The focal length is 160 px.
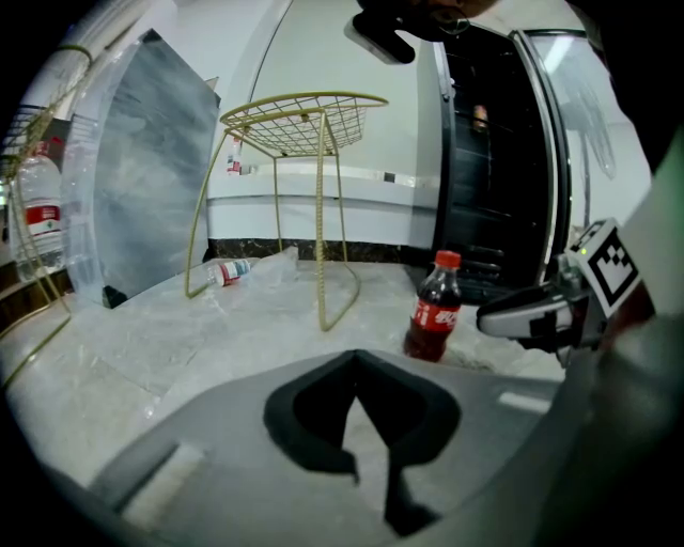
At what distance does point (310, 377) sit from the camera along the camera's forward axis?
68 millimetres

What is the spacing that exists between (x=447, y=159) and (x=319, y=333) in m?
0.462

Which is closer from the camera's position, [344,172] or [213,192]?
[213,192]

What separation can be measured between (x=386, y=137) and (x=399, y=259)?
2.466 feet

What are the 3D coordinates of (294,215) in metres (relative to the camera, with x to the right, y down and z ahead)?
(-0.246, -0.247, 0.687)

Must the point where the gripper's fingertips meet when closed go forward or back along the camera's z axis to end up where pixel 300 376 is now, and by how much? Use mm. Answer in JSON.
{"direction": "back", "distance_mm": 42}

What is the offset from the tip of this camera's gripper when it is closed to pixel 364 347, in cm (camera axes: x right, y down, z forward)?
(1.7, 6.9, 12.7)

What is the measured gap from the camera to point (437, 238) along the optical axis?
0.355 metres

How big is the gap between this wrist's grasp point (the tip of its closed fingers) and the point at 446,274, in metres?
0.131

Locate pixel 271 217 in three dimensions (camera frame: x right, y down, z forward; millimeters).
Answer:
(-349, -239, 673)

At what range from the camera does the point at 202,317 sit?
9.87 inches

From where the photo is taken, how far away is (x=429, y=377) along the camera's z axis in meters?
0.061

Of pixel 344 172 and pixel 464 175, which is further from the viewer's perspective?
pixel 344 172

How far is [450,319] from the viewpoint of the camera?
6.62 inches

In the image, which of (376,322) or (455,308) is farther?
(376,322)

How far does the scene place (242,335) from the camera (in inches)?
9.03

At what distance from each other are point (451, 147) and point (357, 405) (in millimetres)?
509

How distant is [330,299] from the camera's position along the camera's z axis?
391mm

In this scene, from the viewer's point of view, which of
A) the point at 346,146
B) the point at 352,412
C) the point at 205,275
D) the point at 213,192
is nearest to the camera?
the point at 352,412

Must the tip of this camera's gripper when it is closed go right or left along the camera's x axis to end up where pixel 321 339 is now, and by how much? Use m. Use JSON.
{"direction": "left", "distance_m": 0.053}

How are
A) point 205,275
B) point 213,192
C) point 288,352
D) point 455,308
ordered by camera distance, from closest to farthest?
1. point 455,308
2. point 288,352
3. point 205,275
4. point 213,192

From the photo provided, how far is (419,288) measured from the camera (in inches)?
7.52

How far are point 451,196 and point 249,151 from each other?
1.047m

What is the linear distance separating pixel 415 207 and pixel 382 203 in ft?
0.567

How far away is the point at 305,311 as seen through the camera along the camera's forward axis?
0.328 m

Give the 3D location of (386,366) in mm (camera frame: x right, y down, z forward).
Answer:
(20, 52, 78)

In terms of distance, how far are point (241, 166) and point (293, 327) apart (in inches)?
39.53
